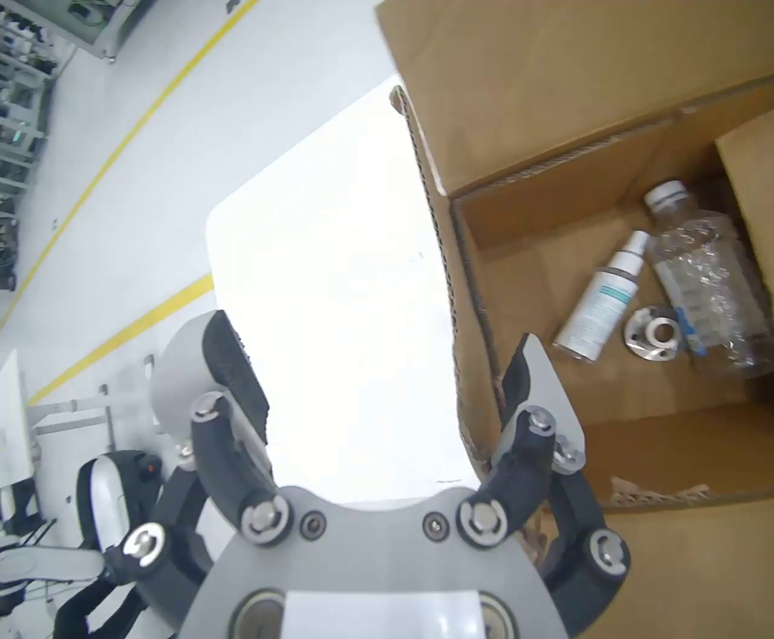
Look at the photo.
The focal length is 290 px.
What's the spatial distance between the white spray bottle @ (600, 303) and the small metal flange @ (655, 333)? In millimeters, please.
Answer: 70 millimeters.
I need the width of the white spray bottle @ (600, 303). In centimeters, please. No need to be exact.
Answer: 4 centimeters.
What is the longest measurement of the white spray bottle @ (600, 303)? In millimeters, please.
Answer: 137 millimeters.
